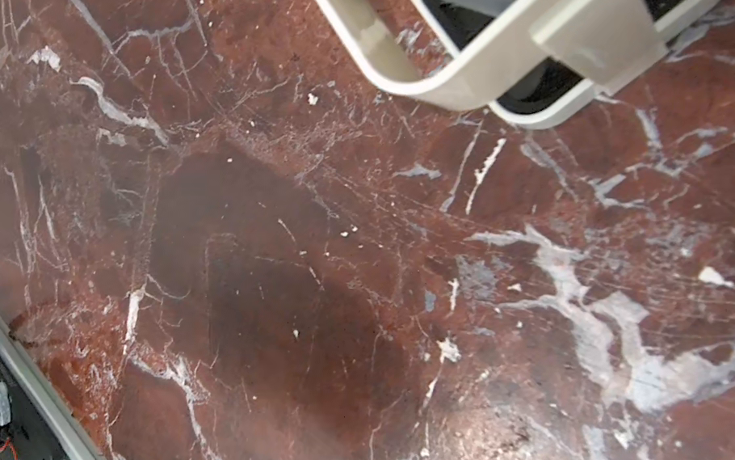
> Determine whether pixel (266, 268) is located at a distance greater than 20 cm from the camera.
Yes.
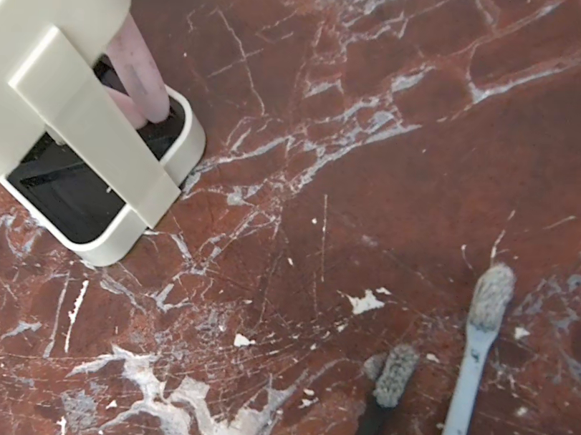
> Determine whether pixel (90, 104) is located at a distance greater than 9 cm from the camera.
Yes.
